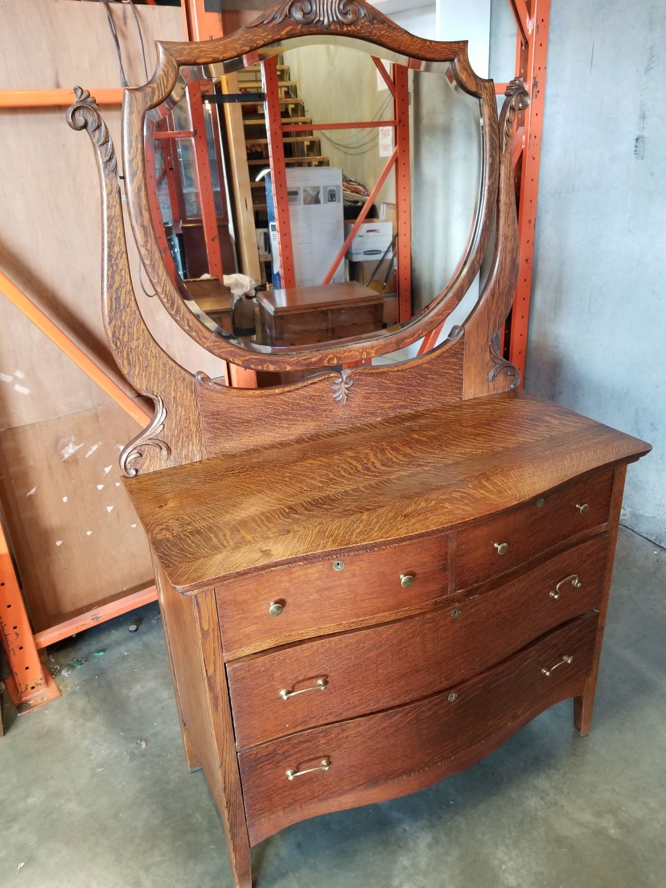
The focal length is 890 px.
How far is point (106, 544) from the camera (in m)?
2.647
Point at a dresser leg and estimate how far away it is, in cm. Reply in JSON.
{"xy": [590, 684], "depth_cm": 222.9}
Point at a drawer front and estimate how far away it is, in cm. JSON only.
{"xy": [410, 652], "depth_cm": 181.0}
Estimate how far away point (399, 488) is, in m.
1.774
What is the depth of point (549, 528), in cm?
189.5
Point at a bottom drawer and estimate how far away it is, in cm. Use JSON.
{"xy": [411, 737], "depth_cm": 189.8}
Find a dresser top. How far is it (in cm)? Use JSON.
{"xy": [366, 483], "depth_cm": 179.9}
